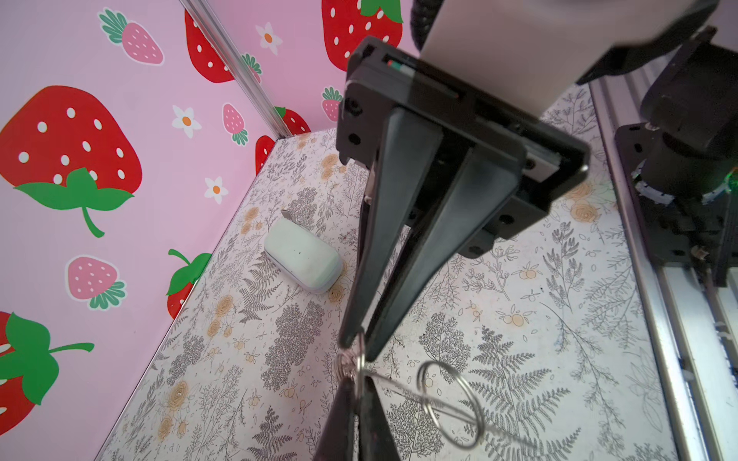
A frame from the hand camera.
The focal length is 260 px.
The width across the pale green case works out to 2.8 inches.
